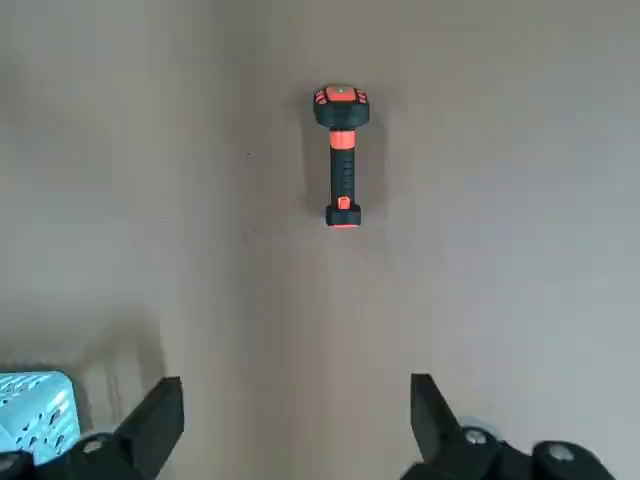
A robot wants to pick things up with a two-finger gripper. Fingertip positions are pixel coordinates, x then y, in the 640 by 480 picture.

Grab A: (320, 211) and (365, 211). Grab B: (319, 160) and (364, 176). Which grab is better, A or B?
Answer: B

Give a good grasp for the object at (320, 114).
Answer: [[322, 158], [361, 158]]

